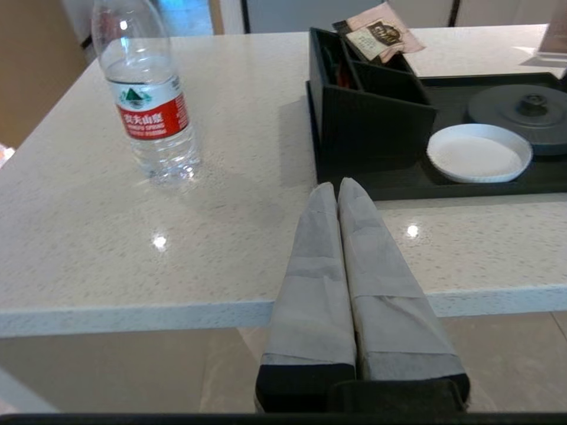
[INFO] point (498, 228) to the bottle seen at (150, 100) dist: 12.7 inches.
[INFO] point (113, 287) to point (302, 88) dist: 14.9 inches.
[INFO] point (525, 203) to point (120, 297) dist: 14.9 inches.
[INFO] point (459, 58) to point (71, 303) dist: 25.6 inches.
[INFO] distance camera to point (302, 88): 22.0 inches.
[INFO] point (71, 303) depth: 12.5 inches.
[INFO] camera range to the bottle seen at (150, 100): 12.3 inches.
